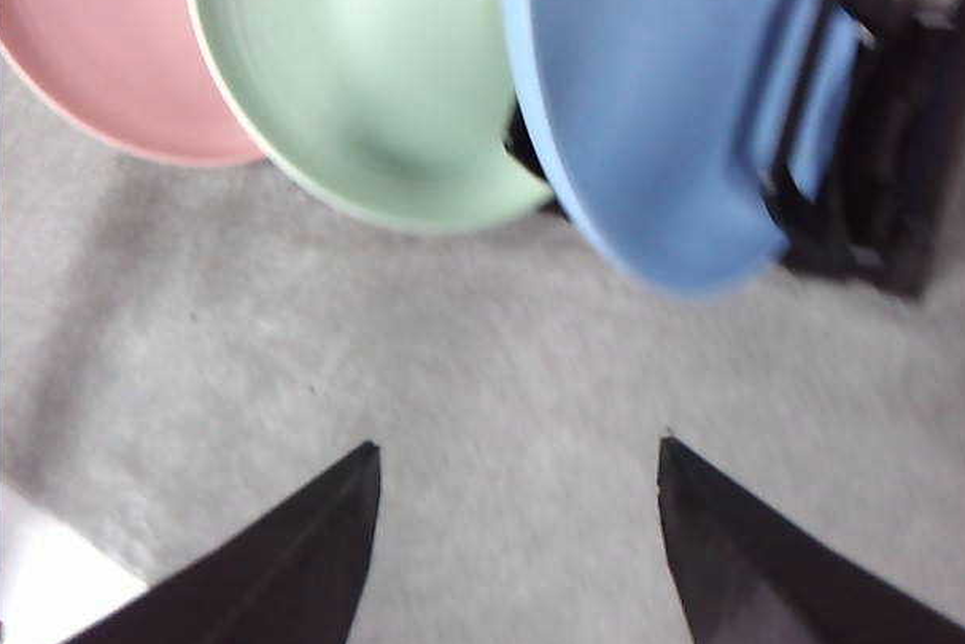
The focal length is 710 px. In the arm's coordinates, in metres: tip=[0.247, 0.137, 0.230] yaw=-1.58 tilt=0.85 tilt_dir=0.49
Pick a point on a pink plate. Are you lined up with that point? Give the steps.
Pink plate: pixel (91, 11)
Spot straight below the gripper: (750, 519)
Error right in the picture ≈ -0.312 m
Error up in the picture ≈ 0.271 m
Picture right, in the arm's axes = (cos(yaw), sin(yaw)) = (cos(-1.58), sin(-1.58)) = (-0.009, -1.000)
Picture up, in the arm's axes = (-sin(yaw), cos(yaw)) = (1.000, -0.009)
Move = error right × picture right + error up × picture up = -0.312 × (-0.009, -1.000) + 0.271 × (1.000, -0.009) = (0.274, 0.310) m
Target = tip + move = (0.247, 0.137) + (0.274, 0.310) = (0.521, 0.447) m
Distance to move = √(0.274² + 0.310²) = 0.414 m
Lined up (within 0.02 m)? 0.414 ≥ 0.02, so no
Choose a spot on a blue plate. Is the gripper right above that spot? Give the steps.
Blue plate: pixel (658, 27)
Spot straight below the gripper: (750, 519)
Error right in the picture ≈ 0.008 m, ignoring height (the point only appears left of the landing spot because of the viewpoint)
Error up in the picture ≈ 0.150 m
Picture right, in the arm's axes = (cos(yaw), sin(yaw)) = (cos(-1.58), sin(-1.58)) = (-0.009, -1.000)
Picture up, in the arm's axes = (-sin(yaw), cos(yaw)) = (1.000, -0.009)
Move = error right × picture right + error up × picture up = 0.008 × (-0.009, -1.000) + 0.150 × (1.000, -0.009) = (0.150, -0.009) m
Target = tip + move = (0.247, 0.137) + (0.150, -0.009) = (0.397, 0.128) m
Distance to move = √(0.150² + (-0.009)²) = 0.150 m
Lined up (within 0.02 m)? 0.150 ≥ 0.02, so no
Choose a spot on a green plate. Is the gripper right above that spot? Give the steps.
Green plate: pixel (348, 27)
Spot straight below the gripper: (750, 519)
Error right in the picture ≈ -0.134 m
Error up in the picture ≈ 0.208 m
Picture right, in the arm's axes = (cos(yaw), sin(yaw)) = (cos(-1.58), sin(-1.58)) = (-0.009, -1.000)
Picture up, in the arm's axes = (-sin(yaw), cos(yaw)) = (1.000, -0.009)
Move = error right × picture right + error up × picture up = -0.134 × (-0.009, -1.000) + 0.208 × (1.000, -0.009) = (0.209, 0.132) m
Target = tip + move = (0.247, 0.137) + (0.209, 0.132) = (0.456, 0.269) m
Distance to move = √(0.209² + 0.132²) = 0.247 m
Lined up (within 0.02 m)? 0.247 ≥ 0.02, so no
